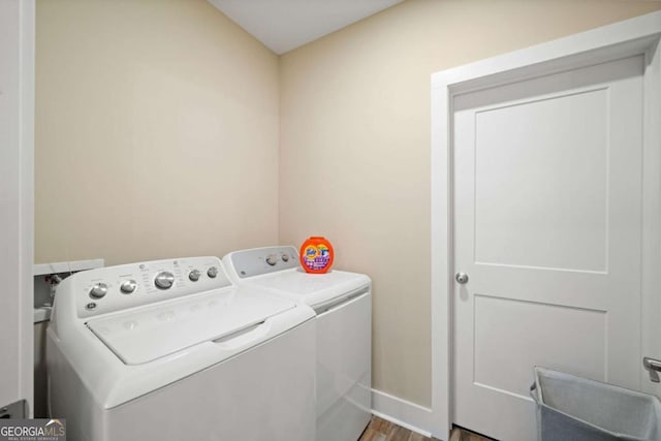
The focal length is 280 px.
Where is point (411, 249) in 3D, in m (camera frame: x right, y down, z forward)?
(0.48, 0.17, 1.64)

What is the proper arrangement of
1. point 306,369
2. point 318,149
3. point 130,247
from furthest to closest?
point 318,149 → point 130,247 → point 306,369

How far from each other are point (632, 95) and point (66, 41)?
2438 millimetres

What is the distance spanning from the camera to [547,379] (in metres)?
1.32

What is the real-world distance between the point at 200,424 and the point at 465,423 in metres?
1.54

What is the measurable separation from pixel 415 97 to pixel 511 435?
192 centimetres

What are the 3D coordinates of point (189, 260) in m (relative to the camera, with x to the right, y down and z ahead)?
(-0.67, 0.19, 1.30)

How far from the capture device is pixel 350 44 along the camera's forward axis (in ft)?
5.99

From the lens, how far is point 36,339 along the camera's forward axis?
103 cm

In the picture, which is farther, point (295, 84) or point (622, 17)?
point (295, 84)

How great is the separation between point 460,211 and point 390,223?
0.40 m

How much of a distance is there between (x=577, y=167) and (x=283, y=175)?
1.77 metres

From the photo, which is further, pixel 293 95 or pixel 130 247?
pixel 293 95

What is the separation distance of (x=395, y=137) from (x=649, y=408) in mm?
1660

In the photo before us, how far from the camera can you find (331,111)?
192 centimetres

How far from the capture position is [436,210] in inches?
60.4

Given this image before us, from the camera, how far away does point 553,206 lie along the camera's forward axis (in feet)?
4.49

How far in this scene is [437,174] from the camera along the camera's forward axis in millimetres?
1530

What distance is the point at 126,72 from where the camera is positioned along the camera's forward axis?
1.32 m

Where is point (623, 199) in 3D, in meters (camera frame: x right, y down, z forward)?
(1.32, -0.09, 1.24)

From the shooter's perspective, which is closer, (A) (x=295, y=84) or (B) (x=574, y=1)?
(B) (x=574, y=1)

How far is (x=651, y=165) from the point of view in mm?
1175

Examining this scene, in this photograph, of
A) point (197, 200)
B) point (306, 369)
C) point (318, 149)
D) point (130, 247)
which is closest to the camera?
point (306, 369)
